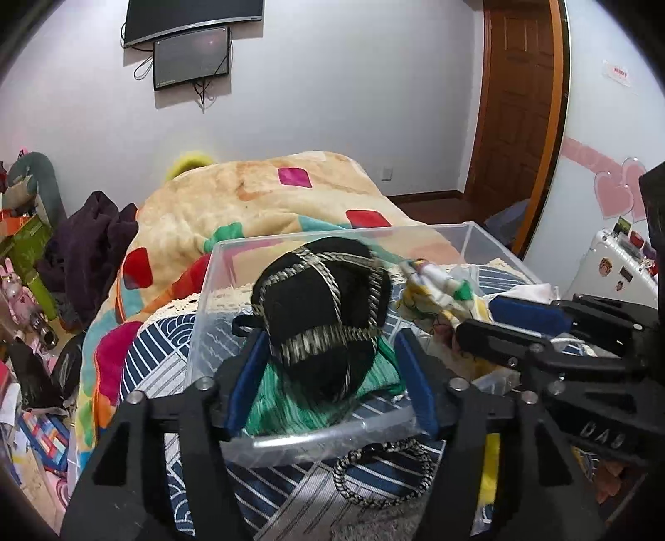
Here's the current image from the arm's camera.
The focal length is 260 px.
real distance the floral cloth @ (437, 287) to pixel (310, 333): 71 mm
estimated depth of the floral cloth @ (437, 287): 131 mm
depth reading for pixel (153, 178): 1083 mm
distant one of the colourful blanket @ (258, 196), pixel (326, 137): pixel (326, 137)
